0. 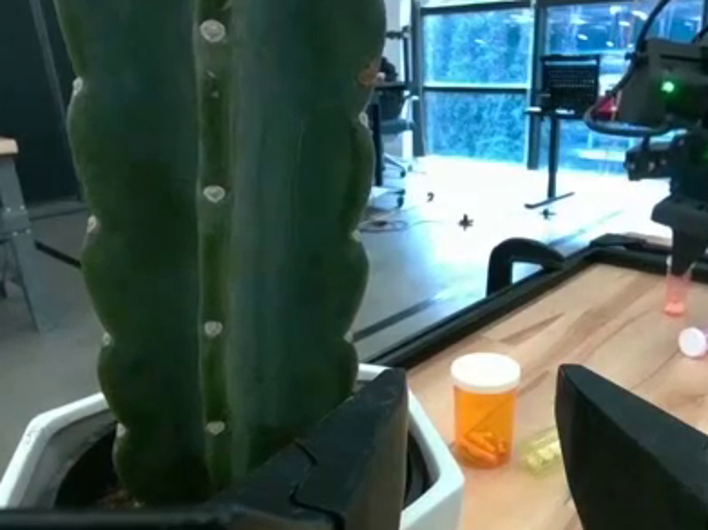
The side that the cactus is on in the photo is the left.
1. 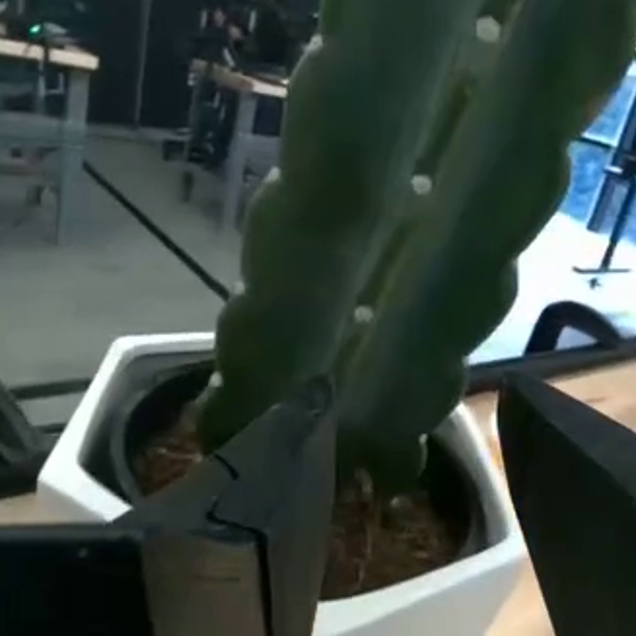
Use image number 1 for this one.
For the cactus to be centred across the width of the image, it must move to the left.
